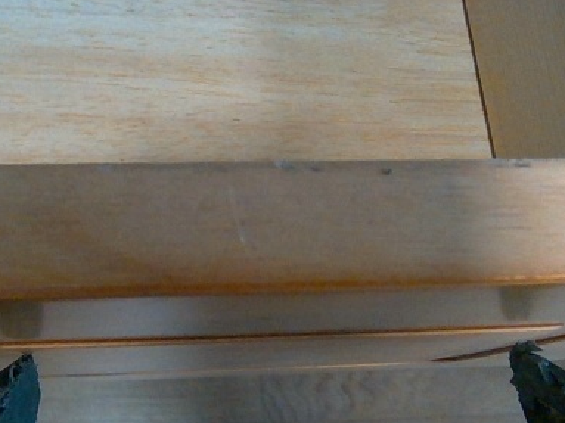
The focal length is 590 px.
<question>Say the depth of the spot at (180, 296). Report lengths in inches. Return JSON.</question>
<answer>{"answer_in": 2.6}</answer>
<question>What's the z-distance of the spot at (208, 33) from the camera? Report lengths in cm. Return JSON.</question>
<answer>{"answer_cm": 20.4}</answer>
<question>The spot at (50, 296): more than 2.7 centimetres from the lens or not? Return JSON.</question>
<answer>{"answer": true}</answer>
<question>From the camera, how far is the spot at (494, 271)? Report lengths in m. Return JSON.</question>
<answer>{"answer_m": 0.072}</answer>
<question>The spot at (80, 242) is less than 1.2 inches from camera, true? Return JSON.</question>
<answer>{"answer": false}</answer>
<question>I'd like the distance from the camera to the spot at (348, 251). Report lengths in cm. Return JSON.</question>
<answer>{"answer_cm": 6.9}</answer>
